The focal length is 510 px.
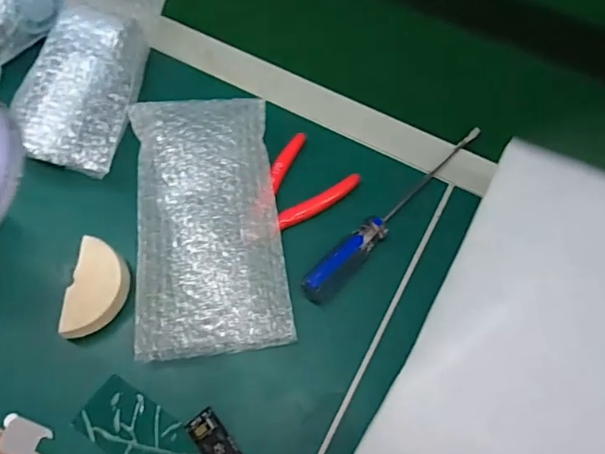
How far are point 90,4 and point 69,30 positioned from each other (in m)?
0.04

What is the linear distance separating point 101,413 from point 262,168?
0.742 feet

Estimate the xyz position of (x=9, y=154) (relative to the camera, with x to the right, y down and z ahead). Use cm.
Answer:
(-9.2, -2.3, 16.7)

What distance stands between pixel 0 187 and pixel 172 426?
0.27m

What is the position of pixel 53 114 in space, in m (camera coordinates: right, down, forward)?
(-0.210, -0.095, 0.443)

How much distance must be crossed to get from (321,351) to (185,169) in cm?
18.0

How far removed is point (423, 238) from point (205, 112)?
21.5cm

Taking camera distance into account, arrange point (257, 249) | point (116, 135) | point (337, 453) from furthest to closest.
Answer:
point (116, 135), point (257, 249), point (337, 453)

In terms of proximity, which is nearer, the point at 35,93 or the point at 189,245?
the point at 189,245

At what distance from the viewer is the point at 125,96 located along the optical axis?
0.47m

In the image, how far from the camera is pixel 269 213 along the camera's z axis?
0.42 metres

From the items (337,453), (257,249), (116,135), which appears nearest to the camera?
(337,453)

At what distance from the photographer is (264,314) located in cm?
38.9

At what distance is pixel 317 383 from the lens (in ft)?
1.28

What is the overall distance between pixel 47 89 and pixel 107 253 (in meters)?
0.15

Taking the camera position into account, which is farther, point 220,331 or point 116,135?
point 116,135

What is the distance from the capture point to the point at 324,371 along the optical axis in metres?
0.39

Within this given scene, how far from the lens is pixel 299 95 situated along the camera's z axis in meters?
0.53

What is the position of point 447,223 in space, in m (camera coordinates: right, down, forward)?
(0.126, -0.003, 0.436)

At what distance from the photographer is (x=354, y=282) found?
42.1 centimetres

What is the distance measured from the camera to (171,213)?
15.71 inches

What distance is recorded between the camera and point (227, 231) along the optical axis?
15.67 inches

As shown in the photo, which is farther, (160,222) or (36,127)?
(36,127)
